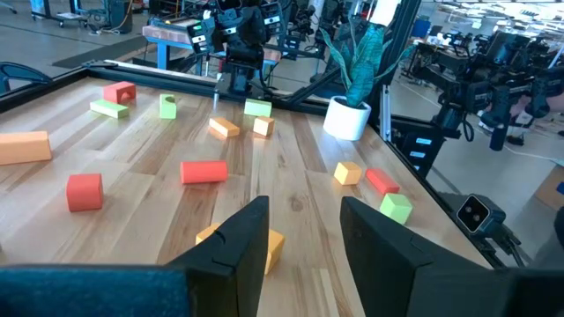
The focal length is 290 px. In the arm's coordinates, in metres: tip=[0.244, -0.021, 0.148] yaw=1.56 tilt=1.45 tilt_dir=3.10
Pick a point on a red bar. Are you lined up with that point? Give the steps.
Red bar: at (198, 172)
Spot straight below the gripper: below the picture
Gap right in the picture ≈ -0.101 m
Gap up in the picture ≈ 0.250 m
Picture right, in the arm's axes = (cos(yaw), sin(yaw)) = (cos(1.56), sin(1.56)) = (0.011, 1.000)
Picture up, in the arm's axes = (-sin(yaw), cos(yaw)) = (-1.000, 0.011)
Move = gap right × picture right + gap up × picture up = -0.101 × (0.011, 1.000) + 0.250 × (-1.000, 0.011) = (-0.251, -0.098) m
Goal = tip + move = (0.244, -0.021) + (-0.251, -0.098) = (-0.007, -0.119) m
Distance to move = √((-0.251)² + (-0.098)²) = 0.269 m
Lined up (within 0.02 m)? 0.269 ≥ 0.02, so no
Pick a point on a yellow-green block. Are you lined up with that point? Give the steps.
Yellow-green block: at (397, 207)
Spot straight below the gripper: below the picture
Gap right in the picture ≈ 0.177 m
Gap up in the picture ≈ 0.235 m
Picture right, in the arm's axes = (cos(yaw), sin(yaw)) = (cos(1.56), sin(1.56)) = (0.011, 1.000)
Picture up, in the arm's axes = (-sin(yaw), cos(yaw)) = (-1.000, 0.011)
Move = gap right × picture right + gap up × picture up = 0.177 × (0.011, 1.000) + 0.235 × (-1.000, 0.011) = (-0.233, 0.180) m
Goal = tip + move = (0.244, -0.021) + (-0.233, 0.180) = (0.011, 0.159) m
Distance to move = √((-0.233)² + 0.180²) = 0.294 m
Lined up (within 0.02 m)? 0.294 ≥ 0.02, so no
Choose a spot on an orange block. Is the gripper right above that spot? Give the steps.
Orange block: at (24, 146)
Spot straight below the gripper: below the picture
Gap right in the picture ≈ -0.316 m
Gap up in the picture ≈ 0.236 m
Picture right, in the arm's axes = (cos(yaw), sin(yaw)) = (cos(1.56), sin(1.56)) = (0.011, 1.000)
Picture up, in the arm's axes = (-sin(yaw), cos(yaw)) = (-1.000, 0.011)
Move = gap right × picture right + gap up × picture up = -0.316 × (0.011, 1.000) + 0.236 × (-1.000, 0.011) = (-0.239, -0.313) m
Goal = tip + move = (0.244, -0.021) + (-0.239, -0.313) = (0.005, -0.334) m
Distance to move = √((-0.239)² + (-0.313)²) = 0.394 m
Lined up (within 0.02 m)? 0.394 ≥ 0.02, so no
